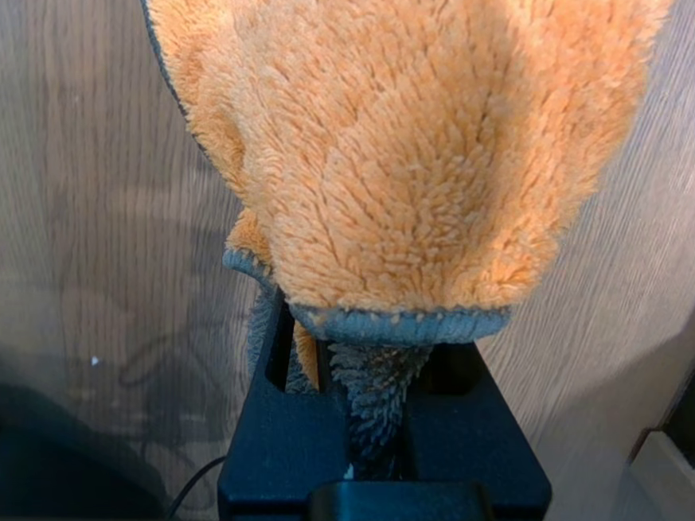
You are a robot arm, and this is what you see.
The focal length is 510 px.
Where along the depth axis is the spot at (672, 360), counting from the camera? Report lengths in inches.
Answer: I'd estimate 20.7 in.
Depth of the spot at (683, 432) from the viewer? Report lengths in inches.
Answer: 21.2 in, roughly.
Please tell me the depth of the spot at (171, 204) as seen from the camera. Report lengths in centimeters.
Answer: The depth is 42.1 cm.
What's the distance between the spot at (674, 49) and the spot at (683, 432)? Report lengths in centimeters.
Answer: Best guess: 37.6 cm.
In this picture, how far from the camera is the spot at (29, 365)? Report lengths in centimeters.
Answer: Its depth is about 47.6 cm.
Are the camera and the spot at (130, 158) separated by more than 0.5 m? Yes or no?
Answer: No
